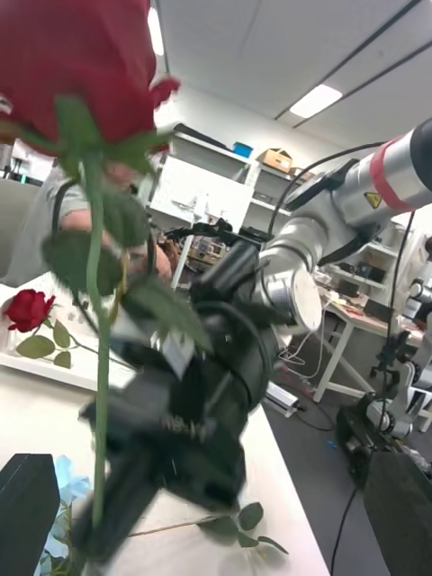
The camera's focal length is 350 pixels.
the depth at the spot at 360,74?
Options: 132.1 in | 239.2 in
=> 132.1 in
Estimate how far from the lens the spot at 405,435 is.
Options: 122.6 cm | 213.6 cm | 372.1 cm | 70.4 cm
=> 213.6 cm
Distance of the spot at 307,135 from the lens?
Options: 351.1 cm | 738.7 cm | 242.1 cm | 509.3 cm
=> 509.3 cm
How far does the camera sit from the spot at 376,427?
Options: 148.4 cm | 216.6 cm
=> 216.6 cm
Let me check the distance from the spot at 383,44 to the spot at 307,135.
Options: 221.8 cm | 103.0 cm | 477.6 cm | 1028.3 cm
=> 221.8 cm
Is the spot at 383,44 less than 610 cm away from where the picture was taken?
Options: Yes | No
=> Yes
